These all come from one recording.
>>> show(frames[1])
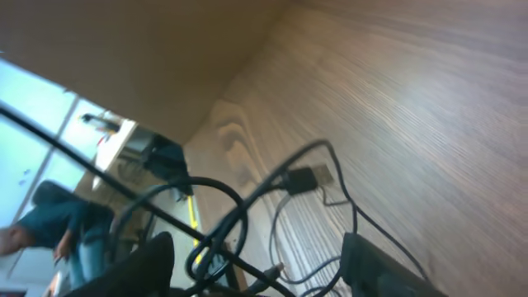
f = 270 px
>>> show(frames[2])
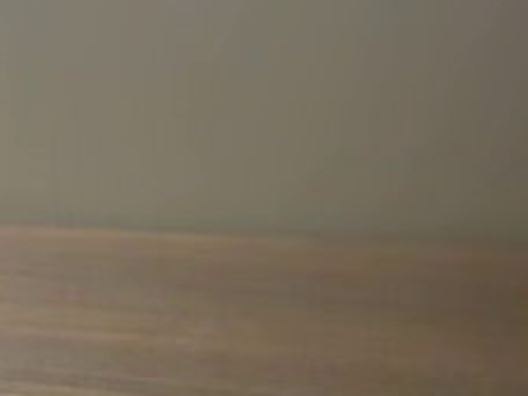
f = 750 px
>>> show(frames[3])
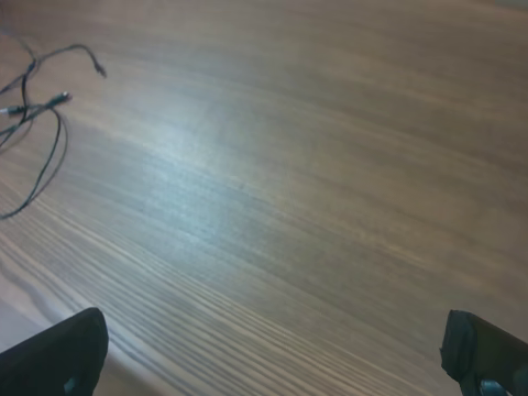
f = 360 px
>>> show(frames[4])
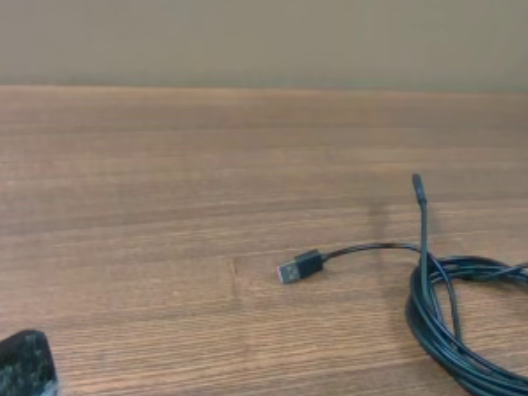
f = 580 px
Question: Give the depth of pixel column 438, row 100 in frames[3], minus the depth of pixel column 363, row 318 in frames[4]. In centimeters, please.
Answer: 9.8 cm.

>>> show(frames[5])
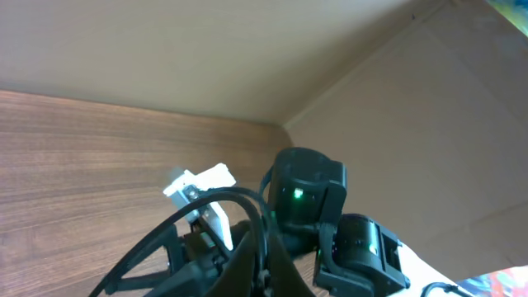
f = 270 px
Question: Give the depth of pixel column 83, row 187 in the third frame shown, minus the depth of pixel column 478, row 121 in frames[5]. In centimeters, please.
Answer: -24.8 cm.

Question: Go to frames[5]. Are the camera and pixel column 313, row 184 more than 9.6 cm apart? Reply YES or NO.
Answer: YES.

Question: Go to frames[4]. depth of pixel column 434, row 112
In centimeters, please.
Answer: 61.4 cm.

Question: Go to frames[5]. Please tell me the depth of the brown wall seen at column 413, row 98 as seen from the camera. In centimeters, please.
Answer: 88.4 cm.

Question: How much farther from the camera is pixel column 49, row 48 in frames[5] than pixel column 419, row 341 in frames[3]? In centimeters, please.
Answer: 11.3 cm.

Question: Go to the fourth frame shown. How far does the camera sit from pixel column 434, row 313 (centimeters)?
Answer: 34.1 cm.

